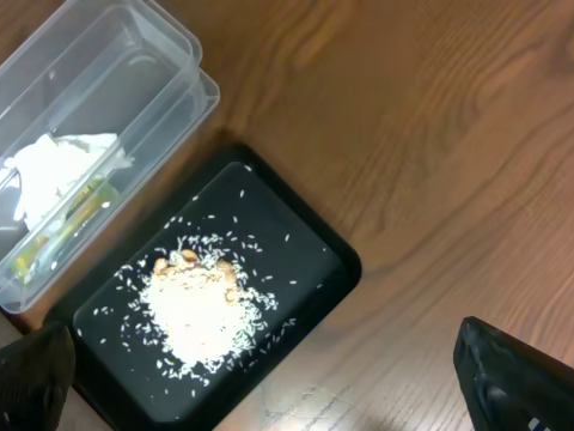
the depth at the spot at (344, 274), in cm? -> roughly 40.2 centimetres
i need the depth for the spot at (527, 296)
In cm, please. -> roughly 40.6 centimetres
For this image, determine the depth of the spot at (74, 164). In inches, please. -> roughly 15.3 inches
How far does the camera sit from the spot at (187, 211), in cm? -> roughly 40.6 centimetres
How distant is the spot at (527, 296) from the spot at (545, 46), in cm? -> roughly 27.2 centimetres
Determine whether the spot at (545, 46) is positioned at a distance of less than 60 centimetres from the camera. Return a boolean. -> true
